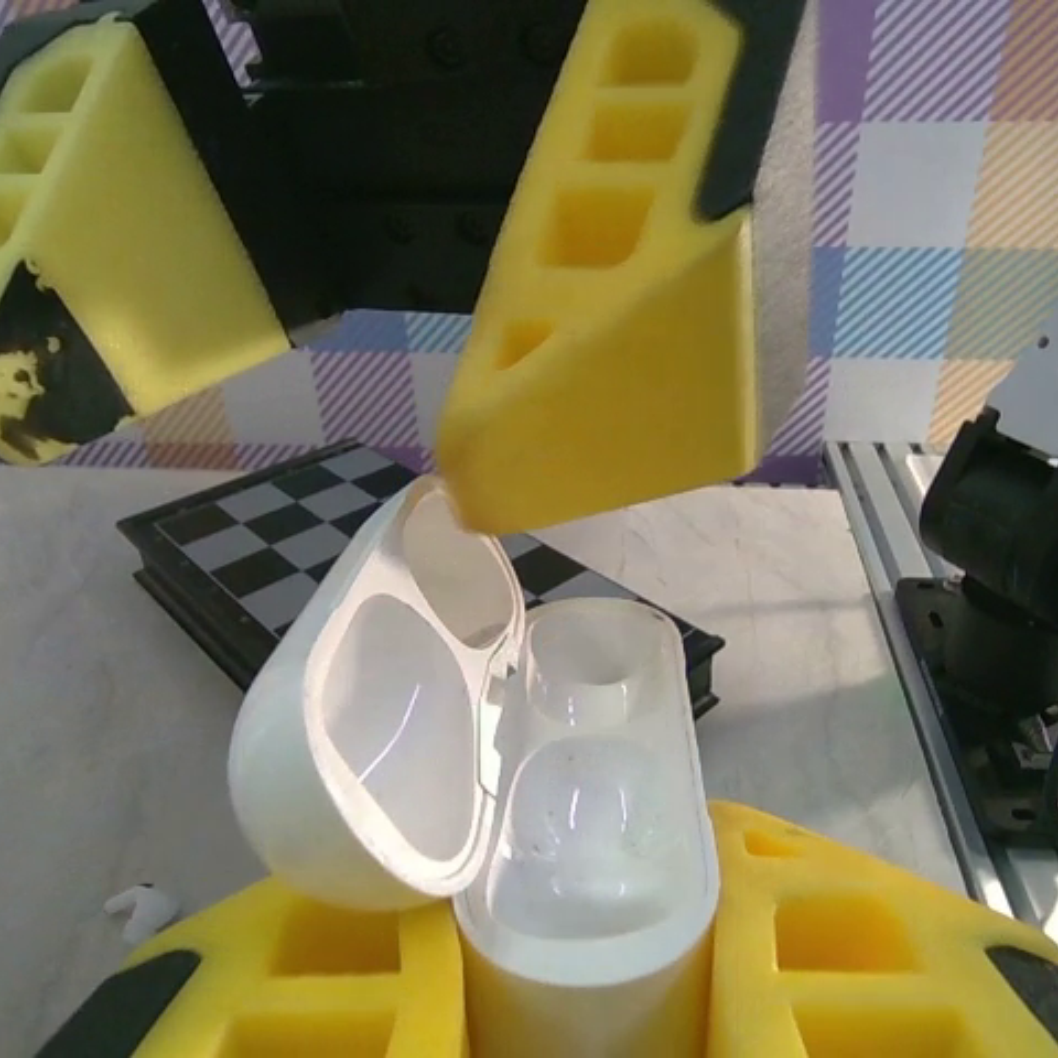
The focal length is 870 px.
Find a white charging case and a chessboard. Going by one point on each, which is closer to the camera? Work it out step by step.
White charging case: pixel (441, 743), depth ≈ 7.4 cm
Chessboard: pixel (234, 556), depth ≈ 52.2 cm
Compare the depths: 7.4 < 52.2
Closer to the camera: white charging case
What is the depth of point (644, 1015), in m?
0.061
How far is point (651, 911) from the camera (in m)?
0.063
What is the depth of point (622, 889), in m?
0.064
